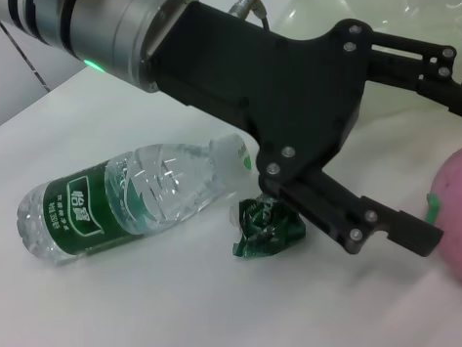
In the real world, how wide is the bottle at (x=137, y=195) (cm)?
around 6.0 cm
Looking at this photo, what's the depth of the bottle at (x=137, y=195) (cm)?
around 41.0 cm
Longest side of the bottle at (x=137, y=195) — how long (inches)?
around 7.1 in
